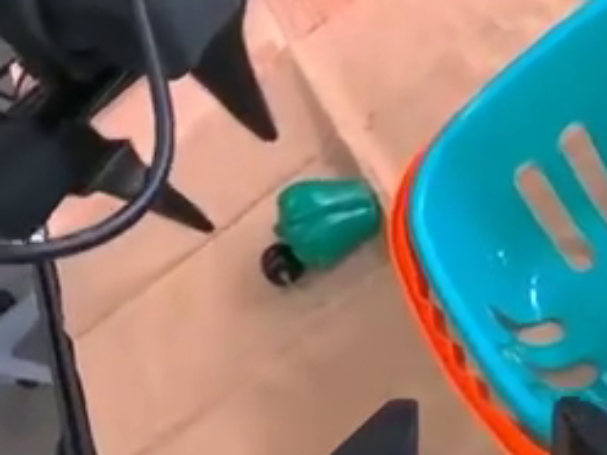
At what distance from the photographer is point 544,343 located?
1.160 ft

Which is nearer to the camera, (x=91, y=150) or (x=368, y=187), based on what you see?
(x=91, y=150)

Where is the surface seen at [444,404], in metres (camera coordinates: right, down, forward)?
(0.068, 0.086, 0.375)

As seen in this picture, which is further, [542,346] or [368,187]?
[368,187]

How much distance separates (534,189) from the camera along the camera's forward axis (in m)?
0.36

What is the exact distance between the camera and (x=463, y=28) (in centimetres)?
51.2

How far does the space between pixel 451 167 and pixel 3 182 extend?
6.77 inches

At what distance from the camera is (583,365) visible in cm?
34.1

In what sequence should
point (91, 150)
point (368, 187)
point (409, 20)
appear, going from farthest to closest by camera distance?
point (409, 20)
point (368, 187)
point (91, 150)

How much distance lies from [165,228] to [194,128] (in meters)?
0.09

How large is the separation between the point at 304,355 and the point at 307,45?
0.843 ft

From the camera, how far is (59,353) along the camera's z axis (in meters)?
0.56

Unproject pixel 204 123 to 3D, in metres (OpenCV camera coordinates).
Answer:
(-0.070, -0.076, 0.621)

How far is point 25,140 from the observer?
314 millimetres

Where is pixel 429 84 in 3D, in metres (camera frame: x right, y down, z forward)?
(0.080, -0.089, 0.501)

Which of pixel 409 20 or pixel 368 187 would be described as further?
pixel 409 20

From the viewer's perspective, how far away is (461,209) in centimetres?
33.7

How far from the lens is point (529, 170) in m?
0.35

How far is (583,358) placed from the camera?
343 millimetres

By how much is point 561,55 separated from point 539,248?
9.3cm

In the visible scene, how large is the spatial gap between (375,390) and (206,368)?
12.0 cm

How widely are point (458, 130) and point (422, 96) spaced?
178 millimetres

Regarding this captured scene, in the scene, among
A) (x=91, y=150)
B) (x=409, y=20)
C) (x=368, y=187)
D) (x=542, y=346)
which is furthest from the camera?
(x=409, y=20)
